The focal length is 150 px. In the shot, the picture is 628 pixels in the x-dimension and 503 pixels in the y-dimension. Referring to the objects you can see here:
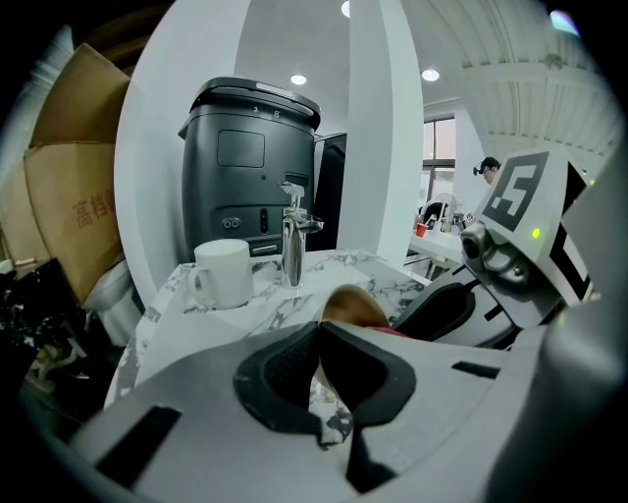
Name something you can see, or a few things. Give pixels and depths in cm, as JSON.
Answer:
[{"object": "counter", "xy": [235, 311], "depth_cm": 21.5}, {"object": "bowl", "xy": [352, 307], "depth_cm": 17.0}]

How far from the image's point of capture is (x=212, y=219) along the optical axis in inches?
17.08

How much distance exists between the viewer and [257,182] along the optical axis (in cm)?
47.4

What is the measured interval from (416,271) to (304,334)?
132.9cm

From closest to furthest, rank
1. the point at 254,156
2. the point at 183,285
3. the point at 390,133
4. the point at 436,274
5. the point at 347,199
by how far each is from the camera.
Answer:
the point at 183,285 → the point at 390,133 → the point at 254,156 → the point at 347,199 → the point at 436,274

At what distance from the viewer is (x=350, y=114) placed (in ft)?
1.619

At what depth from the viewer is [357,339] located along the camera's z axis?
0.075m

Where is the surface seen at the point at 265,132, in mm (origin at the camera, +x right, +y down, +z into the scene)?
(-178, -420, 427)

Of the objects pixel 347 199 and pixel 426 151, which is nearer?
pixel 347 199

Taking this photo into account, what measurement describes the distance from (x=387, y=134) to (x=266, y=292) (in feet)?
1.847

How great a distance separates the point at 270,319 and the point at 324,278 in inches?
5.72

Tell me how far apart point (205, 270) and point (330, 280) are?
0.241 meters

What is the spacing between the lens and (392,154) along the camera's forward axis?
38.1cm

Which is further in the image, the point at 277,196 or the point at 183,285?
the point at 277,196

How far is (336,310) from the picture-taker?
16.4 centimetres

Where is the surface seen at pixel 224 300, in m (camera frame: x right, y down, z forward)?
(-0.136, 0.073, 0.194)

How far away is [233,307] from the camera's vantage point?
20.9cm

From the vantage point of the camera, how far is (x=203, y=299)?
0.169 meters
